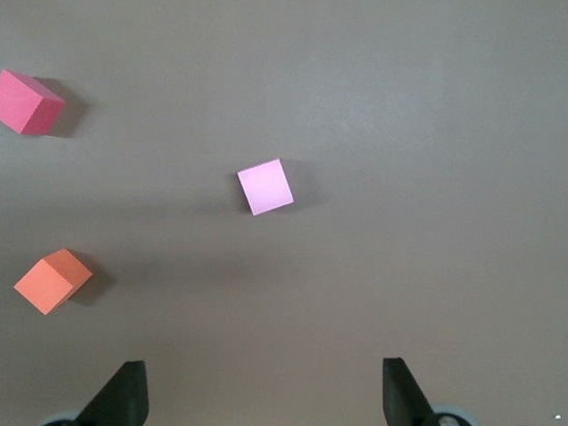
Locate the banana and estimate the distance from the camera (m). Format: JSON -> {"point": null, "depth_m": null}
